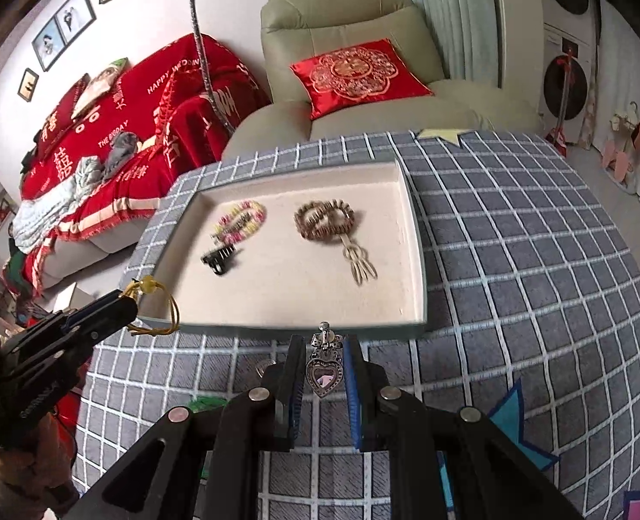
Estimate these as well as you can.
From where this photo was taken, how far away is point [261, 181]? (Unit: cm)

approximately 33.8 centimeters

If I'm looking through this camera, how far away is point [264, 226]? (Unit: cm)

approximately 31.3 centimeters

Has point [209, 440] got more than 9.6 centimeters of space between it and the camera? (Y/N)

N

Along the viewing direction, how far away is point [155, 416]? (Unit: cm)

approximately 19.5 centimeters

